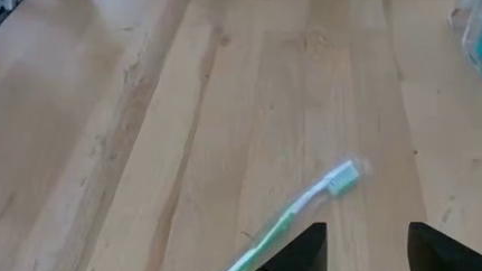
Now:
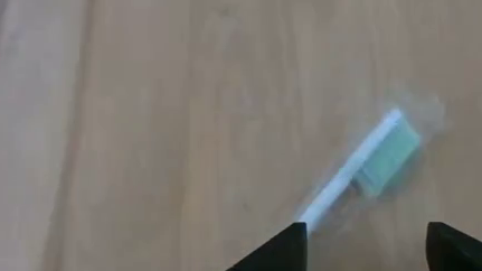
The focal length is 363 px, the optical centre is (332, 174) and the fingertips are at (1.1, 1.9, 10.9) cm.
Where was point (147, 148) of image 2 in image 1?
[226, 158]
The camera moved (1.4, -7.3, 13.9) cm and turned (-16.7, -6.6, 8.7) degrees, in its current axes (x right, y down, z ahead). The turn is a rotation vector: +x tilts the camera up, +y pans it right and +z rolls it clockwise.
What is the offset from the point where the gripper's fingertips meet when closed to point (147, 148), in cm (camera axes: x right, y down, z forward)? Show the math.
In image 1: (226, 158)
Lens distortion: small
With the camera's turn undone = (226, 158) rotated by (16.7, 6.6, -8.7) degrees = (257, 64)
Parallax in x = 257 - 147 = 110 px
Pixels from centre = 257 - 332 = -75 px
Depth = (focal length * move right - pixels from centre * move ahead) / parallax = (363 * 1.4 - (-75) * 13.9) / 110 = (508.2 - (-1042.5)) / 110 = 1550.7 / 110 = 14.1 cm
Right of the camera = (x - centre x) * depth / focal length = (147 - 332) * 14.1 / 363 = -7.2 cm
Down from the camera = (y - centre y) * depth / focal length = (148 - 174) * 14.1 / 363 = -1.0 cm
Offset = (right, down, depth) - fingertips = (-7.2, -1.0, 14.1) - (1.1, 1.9, 10.9) = (-8.3, -2.9, 3.2) cm
Between the fingers? no
